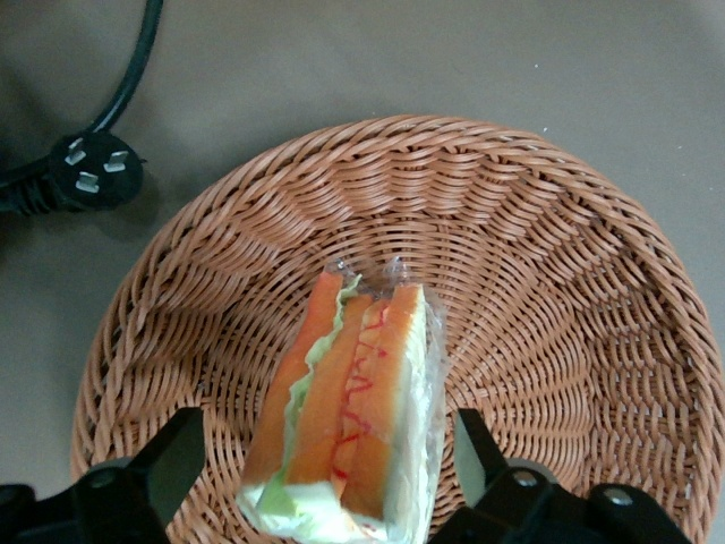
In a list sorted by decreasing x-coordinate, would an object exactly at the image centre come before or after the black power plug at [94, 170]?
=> before
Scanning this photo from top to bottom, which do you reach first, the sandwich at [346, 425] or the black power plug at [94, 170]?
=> the black power plug
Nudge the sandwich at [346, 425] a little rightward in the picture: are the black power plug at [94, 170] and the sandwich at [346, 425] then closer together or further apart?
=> further apart
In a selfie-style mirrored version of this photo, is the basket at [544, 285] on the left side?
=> yes
